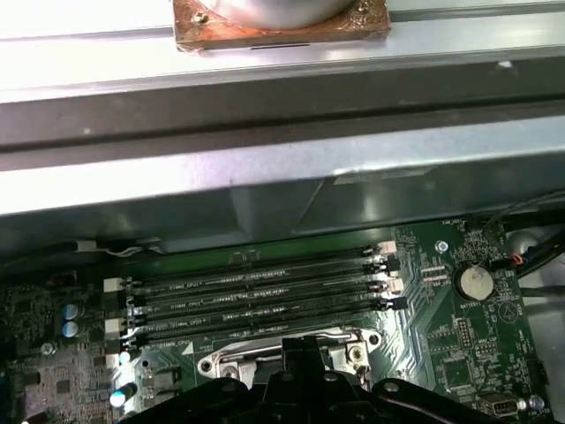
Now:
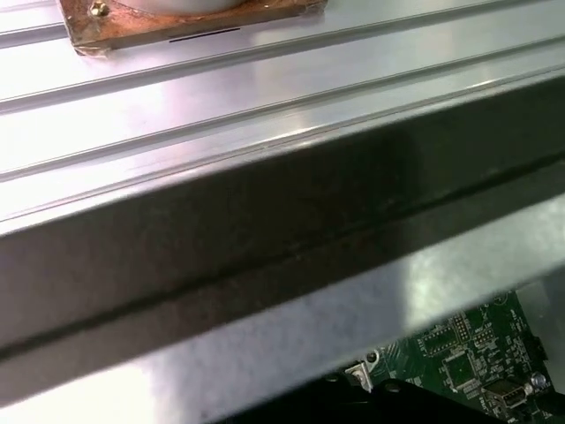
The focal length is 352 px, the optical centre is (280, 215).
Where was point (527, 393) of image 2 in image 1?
[519, 407]
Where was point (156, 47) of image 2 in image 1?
[239, 52]
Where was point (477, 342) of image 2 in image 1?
[478, 352]
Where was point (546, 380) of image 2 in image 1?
[544, 405]
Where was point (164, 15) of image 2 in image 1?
[250, 27]
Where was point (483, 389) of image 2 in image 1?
[477, 397]
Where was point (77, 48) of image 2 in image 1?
[178, 45]
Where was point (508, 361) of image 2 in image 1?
[507, 378]
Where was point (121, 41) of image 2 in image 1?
[212, 43]
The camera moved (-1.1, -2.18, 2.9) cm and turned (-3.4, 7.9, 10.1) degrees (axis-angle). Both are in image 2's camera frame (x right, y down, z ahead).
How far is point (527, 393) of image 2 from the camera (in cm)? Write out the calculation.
Same point in image 1: (519, 407)
Lens distortion: small
Corrected for the turn = (519, 407) rotated by (3.4, -7.9, -10.1) degrees = (473, 331)
Shift in y = 331 − 393 = -62 px
Pixels from centre = 331 − 215 = 116 px
Depth = (focal length × move down − pixels from centre × move ahead) ÷ shift = (352 × (-2.18) − 116 × 2.9) ÷ (-62) = (-767.36 − 336.4) ÷ (-62) = -1103.76 ÷ (-62) = 17.8 cm
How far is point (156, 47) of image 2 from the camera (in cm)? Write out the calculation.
Same point in image 1: (239, 52)
Lens distortion: small
Corrected for the turn = (239, 52) rotated by (3.4, -7.9, -10.1) degrees = (155, 35)
Shift in y = 35 − 47 = -12 px
Pixels from centre = 35 − 215 = -180 px
Depth = (focal length × move down − pixels from centre × move ahead) ÷ shift = (352 × (-2.18) − (-180) × 2.9) ÷ (-12) = (-767.36 − (-522)) ÷ (-12) = -245.36 ÷ (-12) = 20.4 cm
